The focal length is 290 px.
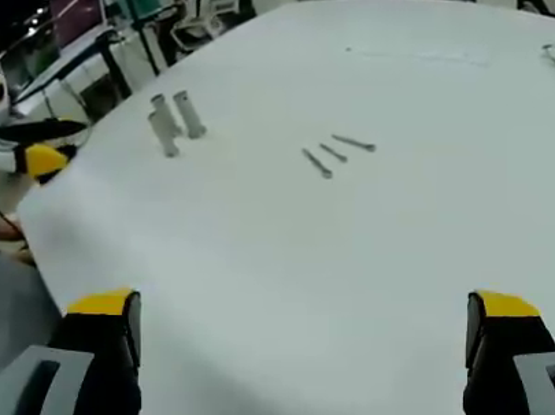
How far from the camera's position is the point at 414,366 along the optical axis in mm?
140

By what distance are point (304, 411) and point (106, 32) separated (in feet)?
2.67

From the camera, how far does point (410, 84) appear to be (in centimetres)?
33.7

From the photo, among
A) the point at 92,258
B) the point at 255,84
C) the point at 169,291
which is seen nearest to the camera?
the point at 169,291

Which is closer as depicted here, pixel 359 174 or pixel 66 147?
pixel 359 174

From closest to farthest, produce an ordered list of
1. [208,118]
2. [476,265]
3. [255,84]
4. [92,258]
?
[476,265] < [92,258] < [208,118] < [255,84]

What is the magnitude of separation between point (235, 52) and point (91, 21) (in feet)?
1.43

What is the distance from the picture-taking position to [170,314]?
0.21m

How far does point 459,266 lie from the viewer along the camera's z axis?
0.17 m

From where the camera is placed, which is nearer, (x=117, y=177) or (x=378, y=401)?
(x=378, y=401)

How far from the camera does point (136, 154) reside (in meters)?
0.39

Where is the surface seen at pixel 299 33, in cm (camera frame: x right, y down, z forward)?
(4.9, -41.7, 60.9)

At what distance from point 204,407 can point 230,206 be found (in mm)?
177

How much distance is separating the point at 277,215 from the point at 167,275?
0.11 m

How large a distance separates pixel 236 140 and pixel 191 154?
6.1 centimetres

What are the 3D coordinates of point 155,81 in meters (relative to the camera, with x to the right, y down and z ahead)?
(-0.310, -0.303, 0.629)

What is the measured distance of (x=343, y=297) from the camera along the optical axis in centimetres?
18.4

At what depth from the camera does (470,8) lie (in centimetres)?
57.0

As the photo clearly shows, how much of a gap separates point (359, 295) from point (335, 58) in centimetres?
41.7

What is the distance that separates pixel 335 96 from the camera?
35.8 cm

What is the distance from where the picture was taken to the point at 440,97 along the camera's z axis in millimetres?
301

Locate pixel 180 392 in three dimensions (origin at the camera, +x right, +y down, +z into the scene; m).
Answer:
(-0.067, 0.128, 0.162)

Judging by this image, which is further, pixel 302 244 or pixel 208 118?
pixel 208 118
